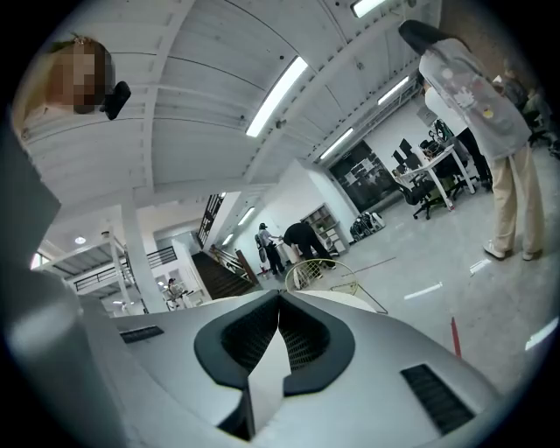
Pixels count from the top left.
**Would you say the surface at (339,195) lies more than 2 meters from where the camera is? Format: JSON**
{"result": true}

**The surface at (299,168) — depth? In meters, please. Format: JSON**
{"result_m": 3.28}

**Please report the distance between the lens and the surface at (258,261). In meters, please. Format: JSON**
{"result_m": 5.03}

**Which is the far one, the surface at (374,291) or the surface at (163,280)? Format: JSON**
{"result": "surface at (163,280)"}

**Could you check if the surface at (323,176) is closer to the camera than 9 meters? Format: JSON**
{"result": true}

**Give an estimate of the distance between the surface at (258,261) and the surface at (299,168). In meters, please. Format: JSON**
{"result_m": 3.67}

**From where this photo was taken, how far away is the surface at (283,247)? In meters, please. Format: JSON**
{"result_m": 3.95}

**How long would a straight line from the surface at (323,176) to the surface at (374,291) be? In meters, please. Format: JSON**
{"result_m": 3.64}

